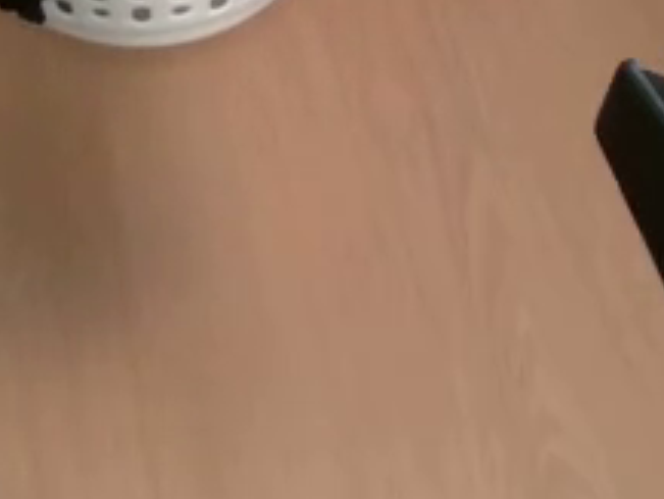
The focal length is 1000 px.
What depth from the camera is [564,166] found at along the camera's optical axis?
851 millimetres

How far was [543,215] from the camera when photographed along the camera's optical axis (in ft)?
2.740

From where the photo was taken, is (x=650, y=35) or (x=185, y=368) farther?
(x=650, y=35)

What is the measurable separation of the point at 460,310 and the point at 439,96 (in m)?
0.182

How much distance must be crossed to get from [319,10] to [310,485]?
395 mm

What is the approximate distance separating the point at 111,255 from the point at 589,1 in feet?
1.547

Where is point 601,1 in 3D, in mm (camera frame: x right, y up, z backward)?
(232, 218, -903)

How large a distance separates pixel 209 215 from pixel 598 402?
0.323m

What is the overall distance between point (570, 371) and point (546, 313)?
4.6 cm

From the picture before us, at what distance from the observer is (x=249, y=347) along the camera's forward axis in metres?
0.772

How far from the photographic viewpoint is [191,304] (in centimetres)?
77.6

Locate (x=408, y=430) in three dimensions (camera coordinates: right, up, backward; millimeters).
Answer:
(52, -131, -771)

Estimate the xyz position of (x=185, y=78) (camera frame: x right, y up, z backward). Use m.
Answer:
(-0.125, 0.145, -0.831)

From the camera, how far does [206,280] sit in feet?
2.569

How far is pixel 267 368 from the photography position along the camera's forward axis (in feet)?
2.524

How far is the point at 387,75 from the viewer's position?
33.67 inches

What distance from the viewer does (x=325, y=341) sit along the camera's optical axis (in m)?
0.782

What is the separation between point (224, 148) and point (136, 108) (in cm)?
8.3

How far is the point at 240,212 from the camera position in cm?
80.3

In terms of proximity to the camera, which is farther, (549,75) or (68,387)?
(549,75)
